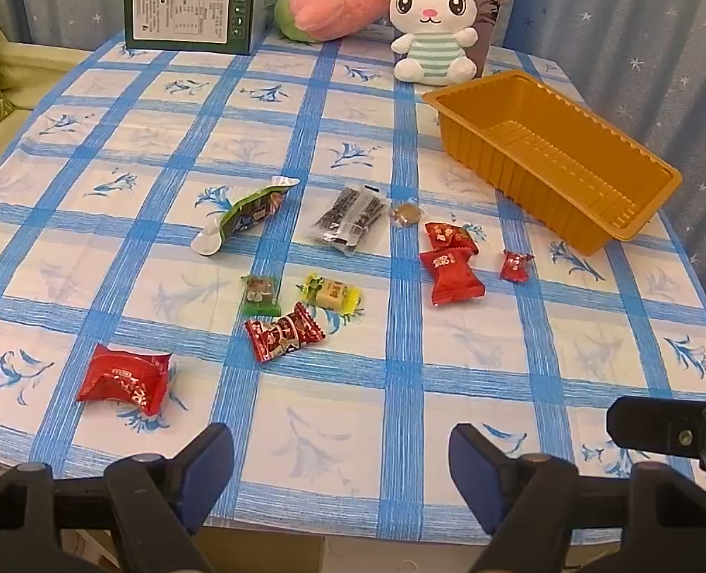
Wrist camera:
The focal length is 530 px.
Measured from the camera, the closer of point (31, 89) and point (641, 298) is point (641, 298).
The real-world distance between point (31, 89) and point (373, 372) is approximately 129.9 cm.
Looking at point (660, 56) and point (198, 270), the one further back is point (660, 56).
